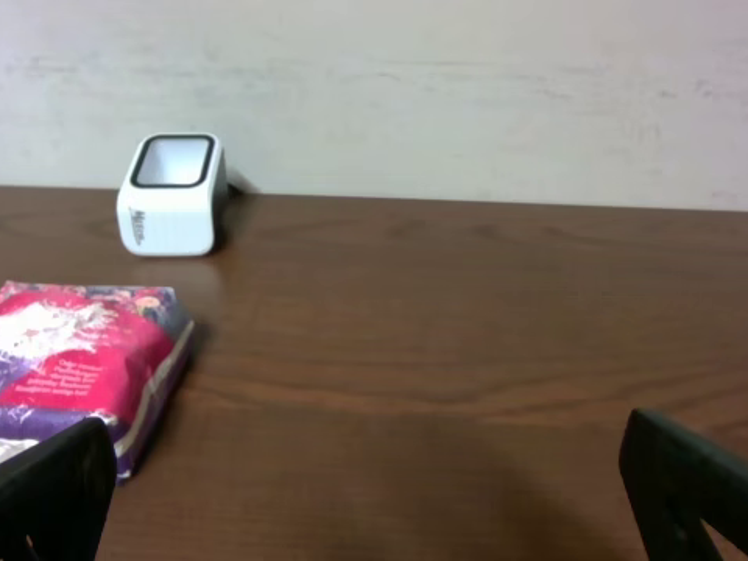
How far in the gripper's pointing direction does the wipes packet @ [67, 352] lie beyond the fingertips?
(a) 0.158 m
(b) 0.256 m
a
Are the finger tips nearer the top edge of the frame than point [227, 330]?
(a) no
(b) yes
a
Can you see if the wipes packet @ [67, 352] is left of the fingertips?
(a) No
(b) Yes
b
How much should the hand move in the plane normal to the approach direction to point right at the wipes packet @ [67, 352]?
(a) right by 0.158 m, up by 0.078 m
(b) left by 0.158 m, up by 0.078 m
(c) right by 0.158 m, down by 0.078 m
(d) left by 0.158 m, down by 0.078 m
d
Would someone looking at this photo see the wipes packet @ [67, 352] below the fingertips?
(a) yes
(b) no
b
